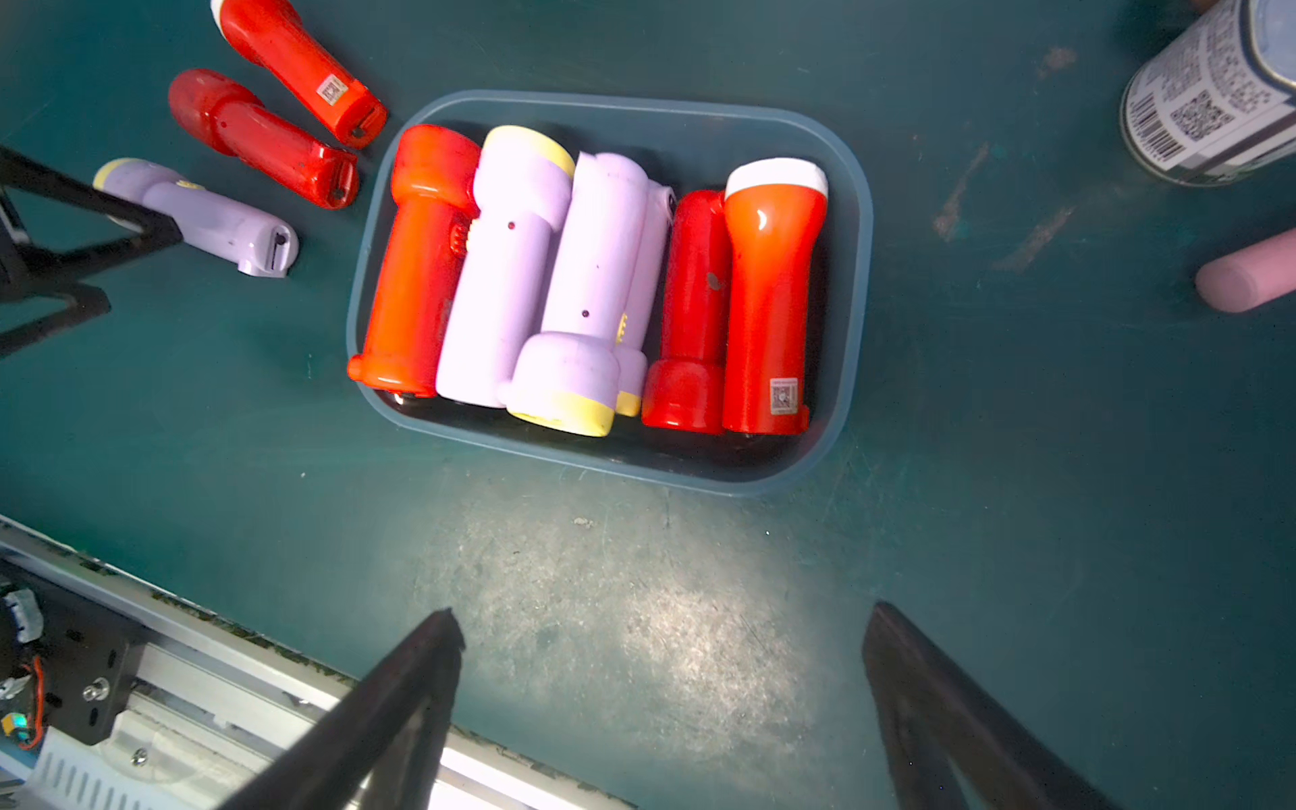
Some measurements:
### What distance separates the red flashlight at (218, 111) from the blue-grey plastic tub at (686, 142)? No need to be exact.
0.30m.

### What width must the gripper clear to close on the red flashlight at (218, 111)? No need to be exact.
0.03m.

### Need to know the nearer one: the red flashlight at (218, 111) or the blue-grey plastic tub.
The blue-grey plastic tub.

